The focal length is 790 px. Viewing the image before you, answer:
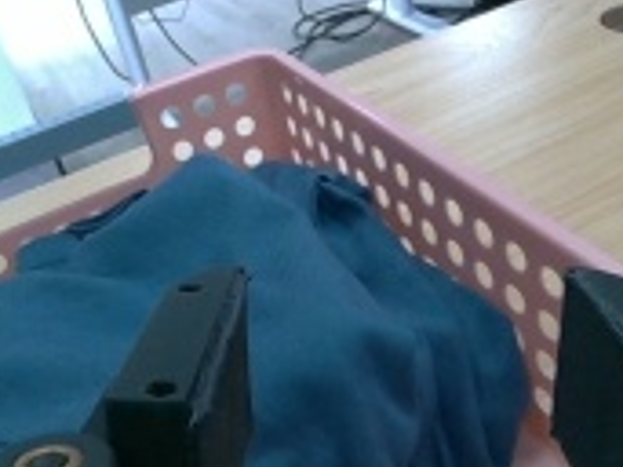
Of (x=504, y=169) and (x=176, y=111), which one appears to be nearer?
(x=176, y=111)

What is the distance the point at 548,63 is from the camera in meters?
0.478

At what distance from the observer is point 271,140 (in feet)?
1.193

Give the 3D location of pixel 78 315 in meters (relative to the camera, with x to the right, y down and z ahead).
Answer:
(-0.075, 0.027, 0.257)

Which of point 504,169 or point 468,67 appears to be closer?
point 504,169

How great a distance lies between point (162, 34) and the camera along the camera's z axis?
2.399 meters

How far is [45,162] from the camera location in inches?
12.84

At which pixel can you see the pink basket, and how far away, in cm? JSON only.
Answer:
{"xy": [369, 151], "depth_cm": 29.0}

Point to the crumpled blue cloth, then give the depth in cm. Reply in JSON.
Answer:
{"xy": [296, 337], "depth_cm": 20.0}

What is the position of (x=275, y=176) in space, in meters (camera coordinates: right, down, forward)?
(-0.015, -0.023, 0.326)

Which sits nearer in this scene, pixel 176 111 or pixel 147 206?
pixel 147 206

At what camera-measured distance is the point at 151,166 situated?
1.143 ft

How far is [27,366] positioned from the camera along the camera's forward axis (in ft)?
0.752

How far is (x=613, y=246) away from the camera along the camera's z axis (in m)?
0.329

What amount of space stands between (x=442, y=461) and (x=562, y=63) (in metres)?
0.314

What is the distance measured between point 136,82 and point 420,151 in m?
1.760

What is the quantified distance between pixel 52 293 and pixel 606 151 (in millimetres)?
271

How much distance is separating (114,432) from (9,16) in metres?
3.115

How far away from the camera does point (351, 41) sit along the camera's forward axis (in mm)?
2165
